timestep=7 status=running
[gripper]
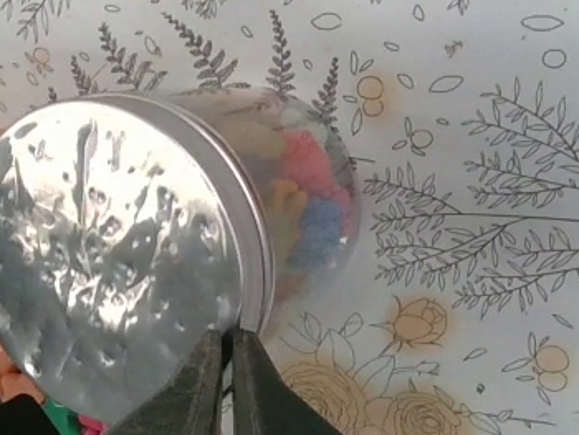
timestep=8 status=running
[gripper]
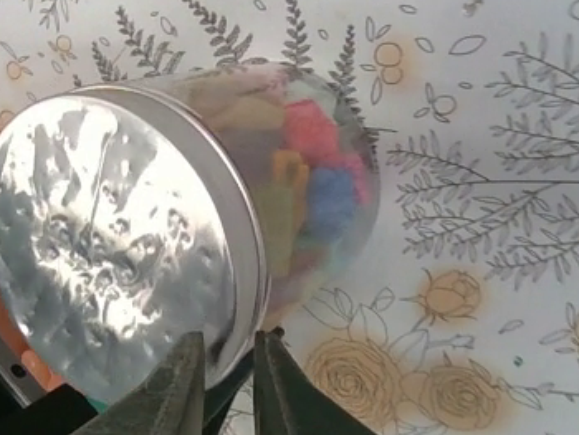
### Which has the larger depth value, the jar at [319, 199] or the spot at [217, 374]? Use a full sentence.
Depth comparison of the jar at [319, 199] and the spot at [217, 374]: the farther is the jar at [319, 199].

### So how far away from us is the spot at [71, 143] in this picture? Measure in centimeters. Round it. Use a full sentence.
The z-distance from the camera to the spot at [71, 143] is 16 cm.

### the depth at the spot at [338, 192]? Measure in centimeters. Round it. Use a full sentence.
The camera is separated from the spot at [338, 192] by 20 cm.

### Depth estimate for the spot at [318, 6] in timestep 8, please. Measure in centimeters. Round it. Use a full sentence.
The camera is separated from the spot at [318, 6] in timestep 8 by 22 cm.

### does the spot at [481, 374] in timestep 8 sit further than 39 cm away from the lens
No.

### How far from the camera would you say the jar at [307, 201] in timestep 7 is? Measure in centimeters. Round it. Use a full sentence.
The camera's distance to the jar at [307, 201] in timestep 7 comes out to 19 cm.

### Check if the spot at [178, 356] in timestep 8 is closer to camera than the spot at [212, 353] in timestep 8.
Yes.

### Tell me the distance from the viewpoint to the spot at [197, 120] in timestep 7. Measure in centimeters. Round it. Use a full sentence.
In camera coordinates, the spot at [197, 120] in timestep 7 has a depth of 16 cm.

